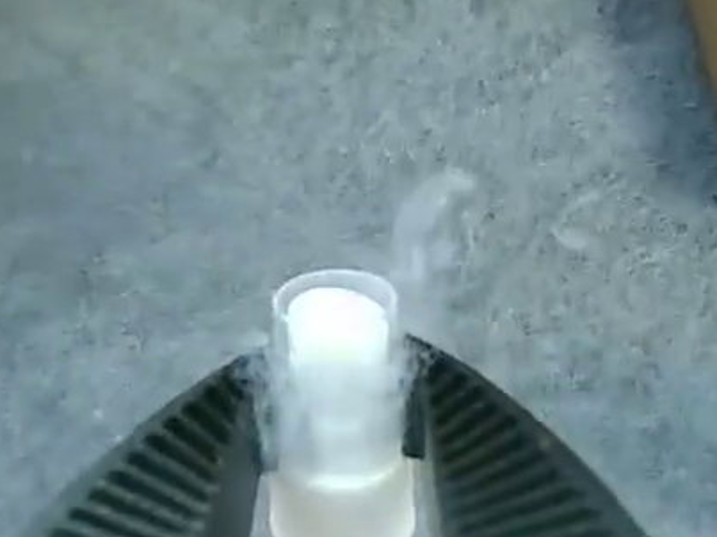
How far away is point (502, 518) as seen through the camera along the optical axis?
0.093m

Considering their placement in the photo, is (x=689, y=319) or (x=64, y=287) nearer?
(x=689, y=319)

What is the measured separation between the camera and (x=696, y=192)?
27.1 centimetres

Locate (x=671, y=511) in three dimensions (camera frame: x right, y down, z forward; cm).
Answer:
(10.4, 8.0, 27.3)

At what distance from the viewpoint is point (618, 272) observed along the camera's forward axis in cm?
27.6

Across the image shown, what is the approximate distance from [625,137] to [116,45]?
192mm

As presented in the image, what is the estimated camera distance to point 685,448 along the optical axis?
0.272 m

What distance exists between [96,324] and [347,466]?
215mm

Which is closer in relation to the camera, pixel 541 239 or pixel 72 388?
pixel 541 239

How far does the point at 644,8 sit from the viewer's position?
10.72 inches

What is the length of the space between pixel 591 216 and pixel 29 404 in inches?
8.96

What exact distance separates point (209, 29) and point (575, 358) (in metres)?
0.180

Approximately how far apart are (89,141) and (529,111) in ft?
0.552

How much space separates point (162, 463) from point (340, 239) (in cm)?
19.6

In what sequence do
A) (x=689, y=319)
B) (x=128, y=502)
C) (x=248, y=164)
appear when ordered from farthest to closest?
1. (x=248, y=164)
2. (x=689, y=319)
3. (x=128, y=502)

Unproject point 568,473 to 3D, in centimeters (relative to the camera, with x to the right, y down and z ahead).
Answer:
(2.5, 2.5, 9.8)

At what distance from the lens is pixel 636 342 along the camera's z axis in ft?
0.903

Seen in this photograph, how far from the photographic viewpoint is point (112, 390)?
12.34 inches

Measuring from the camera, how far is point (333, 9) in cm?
29.3

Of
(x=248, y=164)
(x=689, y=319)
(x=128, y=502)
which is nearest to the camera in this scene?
(x=128, y=502)

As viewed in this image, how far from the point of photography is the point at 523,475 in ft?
0.325

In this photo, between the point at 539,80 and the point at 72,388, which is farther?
the point at 72,388

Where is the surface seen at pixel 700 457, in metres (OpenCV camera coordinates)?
(0.112, 0.062, 0.271)
